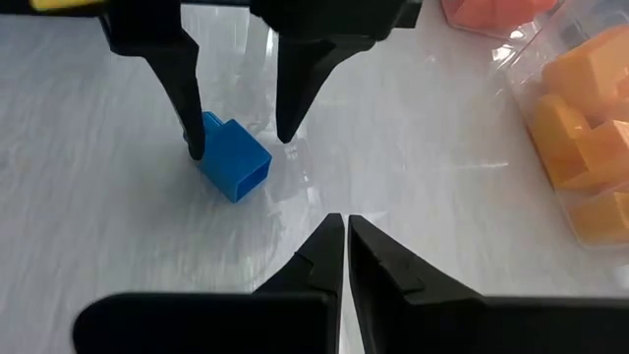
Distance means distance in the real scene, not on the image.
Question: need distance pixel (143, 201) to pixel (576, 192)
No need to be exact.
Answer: 0.35 m.

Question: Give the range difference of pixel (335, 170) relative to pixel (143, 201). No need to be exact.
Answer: 0.05 m.

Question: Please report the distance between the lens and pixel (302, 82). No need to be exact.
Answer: 0.19 m.

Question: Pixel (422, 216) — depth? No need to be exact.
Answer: 0.25 m.

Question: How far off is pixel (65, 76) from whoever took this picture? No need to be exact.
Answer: 0.23 m.

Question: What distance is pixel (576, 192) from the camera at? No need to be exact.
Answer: 0.28 m.

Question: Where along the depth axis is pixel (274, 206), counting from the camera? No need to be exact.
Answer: 0.23 m.

